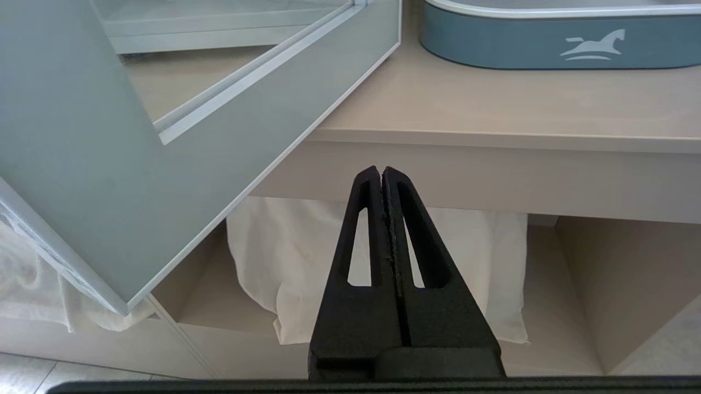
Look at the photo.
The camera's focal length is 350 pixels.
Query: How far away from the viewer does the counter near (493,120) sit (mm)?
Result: approx. 314 millimetres
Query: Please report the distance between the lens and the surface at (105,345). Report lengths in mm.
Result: approx. 897 millimetres
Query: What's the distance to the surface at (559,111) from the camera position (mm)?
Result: approx. 317 millimetres
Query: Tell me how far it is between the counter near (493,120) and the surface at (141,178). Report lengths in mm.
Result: approx. 276 millimetres
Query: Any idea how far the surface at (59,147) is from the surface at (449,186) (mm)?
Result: approx. 301 millimetres
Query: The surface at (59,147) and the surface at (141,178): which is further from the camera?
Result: the surface at (141,178)
